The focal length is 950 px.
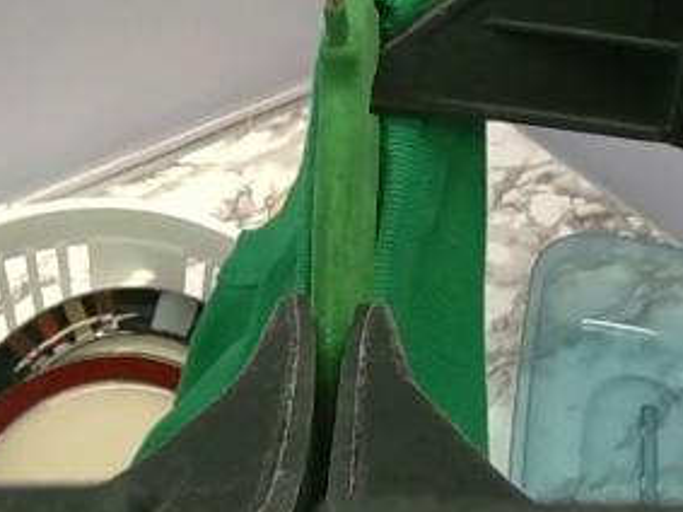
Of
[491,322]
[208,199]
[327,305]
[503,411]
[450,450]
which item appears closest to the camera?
[450,450]

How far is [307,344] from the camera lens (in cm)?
12.2

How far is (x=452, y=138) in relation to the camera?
237mm

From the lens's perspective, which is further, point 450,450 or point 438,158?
point 438,158

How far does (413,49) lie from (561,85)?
0.038m

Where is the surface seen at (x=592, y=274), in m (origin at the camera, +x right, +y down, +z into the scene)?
(0.241, 0.017, 0.900)

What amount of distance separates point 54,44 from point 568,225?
1.732 feet

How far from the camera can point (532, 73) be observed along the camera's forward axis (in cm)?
22.8

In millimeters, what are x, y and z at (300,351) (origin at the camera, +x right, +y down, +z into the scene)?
(-5, 12, 119)

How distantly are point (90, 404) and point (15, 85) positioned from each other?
32.9 cm

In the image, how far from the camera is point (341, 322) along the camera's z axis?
0.439ft

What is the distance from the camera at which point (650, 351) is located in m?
0.860

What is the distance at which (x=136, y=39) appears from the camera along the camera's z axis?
2.897 feet

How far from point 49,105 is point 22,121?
0.028m

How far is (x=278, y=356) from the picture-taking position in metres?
0.117

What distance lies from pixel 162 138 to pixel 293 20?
18.8 cm

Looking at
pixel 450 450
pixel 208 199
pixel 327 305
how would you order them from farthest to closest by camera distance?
pixel 208 199, pixel 327 305, pixel 450 450

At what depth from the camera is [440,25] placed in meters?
0.223

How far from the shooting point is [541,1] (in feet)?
0.733

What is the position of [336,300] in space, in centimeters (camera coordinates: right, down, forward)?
(-0.1, 0.6, 13.4)

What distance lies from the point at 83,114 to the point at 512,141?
1.522 feet

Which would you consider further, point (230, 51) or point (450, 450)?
point (230, 51)
